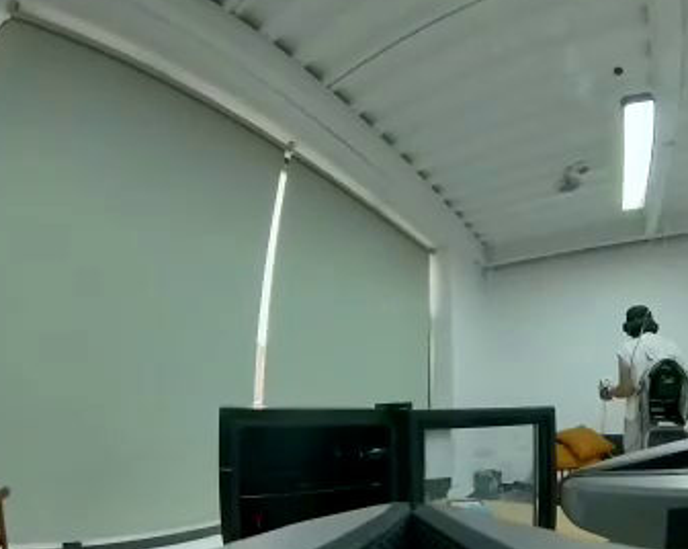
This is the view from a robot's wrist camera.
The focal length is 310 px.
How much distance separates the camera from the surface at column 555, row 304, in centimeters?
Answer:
287.1 cm.
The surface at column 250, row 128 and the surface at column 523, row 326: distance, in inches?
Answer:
122.7 in.
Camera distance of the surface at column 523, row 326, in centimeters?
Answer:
303.5 cm.
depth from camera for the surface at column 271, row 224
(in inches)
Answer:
71.6 in.
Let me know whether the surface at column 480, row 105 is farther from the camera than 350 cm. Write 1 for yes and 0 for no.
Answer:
0
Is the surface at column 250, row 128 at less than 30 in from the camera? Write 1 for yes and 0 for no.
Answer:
0
